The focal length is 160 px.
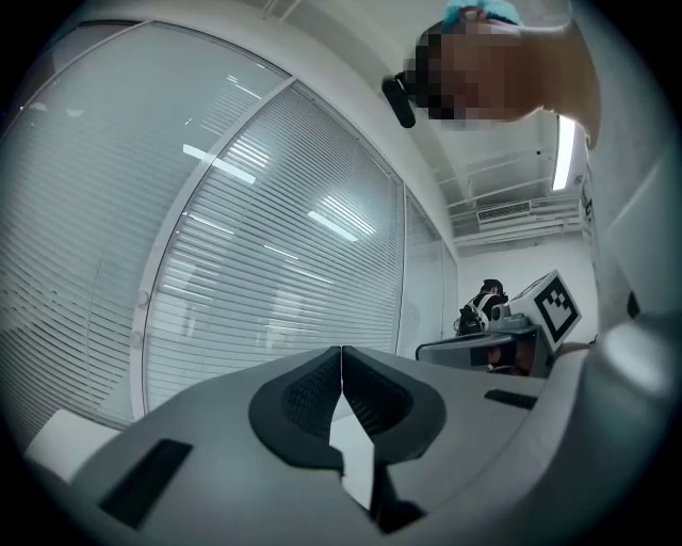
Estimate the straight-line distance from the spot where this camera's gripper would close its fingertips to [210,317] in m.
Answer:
0.423

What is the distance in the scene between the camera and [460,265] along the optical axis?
2580mm

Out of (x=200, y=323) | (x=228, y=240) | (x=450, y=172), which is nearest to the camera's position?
(x=200, y=323)

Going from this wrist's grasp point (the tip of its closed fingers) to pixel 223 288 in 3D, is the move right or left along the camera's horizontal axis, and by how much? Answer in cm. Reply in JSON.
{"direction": "left", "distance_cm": 32.3}

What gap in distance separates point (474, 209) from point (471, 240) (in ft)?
1.904

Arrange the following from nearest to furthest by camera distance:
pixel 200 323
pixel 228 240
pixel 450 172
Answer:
pixel 200 323 < pixel 228 240 < pixel 450 172

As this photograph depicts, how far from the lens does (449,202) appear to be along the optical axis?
96.02 inches

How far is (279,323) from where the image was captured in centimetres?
47.1

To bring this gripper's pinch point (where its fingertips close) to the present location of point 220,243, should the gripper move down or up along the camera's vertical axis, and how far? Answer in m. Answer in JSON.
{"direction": "up", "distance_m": 0.129}

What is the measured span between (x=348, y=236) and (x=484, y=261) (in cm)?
300.7

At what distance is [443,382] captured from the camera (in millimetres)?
57

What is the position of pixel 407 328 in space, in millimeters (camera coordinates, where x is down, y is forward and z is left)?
(373, 964, -429)

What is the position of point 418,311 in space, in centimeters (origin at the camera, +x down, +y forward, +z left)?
(29.9, 110.3, -56.8)

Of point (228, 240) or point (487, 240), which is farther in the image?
point (487, 240)

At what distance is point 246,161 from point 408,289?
1076 millimetres

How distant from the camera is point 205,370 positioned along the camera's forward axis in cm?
30.9

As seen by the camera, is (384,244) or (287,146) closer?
(287,146)

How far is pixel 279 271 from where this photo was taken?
48.7 cm

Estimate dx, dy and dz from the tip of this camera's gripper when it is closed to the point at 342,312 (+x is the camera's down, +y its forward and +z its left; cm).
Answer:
(11.4, 52.5, 0.3)

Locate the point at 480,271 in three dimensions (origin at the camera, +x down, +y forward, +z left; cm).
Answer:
(-0.1, 233.3, -245.8)

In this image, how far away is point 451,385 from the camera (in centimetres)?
5.3

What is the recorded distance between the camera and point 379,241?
86.0 cm

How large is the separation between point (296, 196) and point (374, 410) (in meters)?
0.616

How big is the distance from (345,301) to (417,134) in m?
2.397

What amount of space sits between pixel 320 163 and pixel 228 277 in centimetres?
59.6

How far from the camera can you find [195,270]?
326mm

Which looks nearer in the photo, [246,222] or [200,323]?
[200,323]
